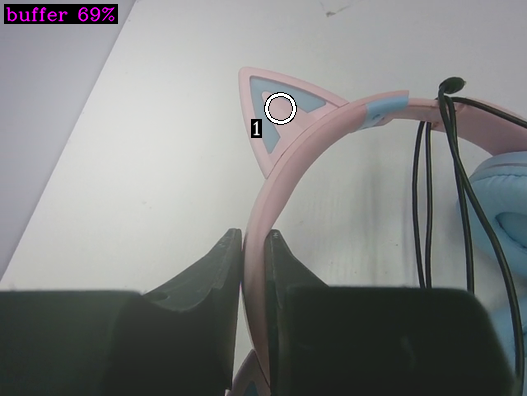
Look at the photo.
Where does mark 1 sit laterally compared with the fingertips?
0.5 inches right
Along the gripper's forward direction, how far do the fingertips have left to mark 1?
1.6 inches
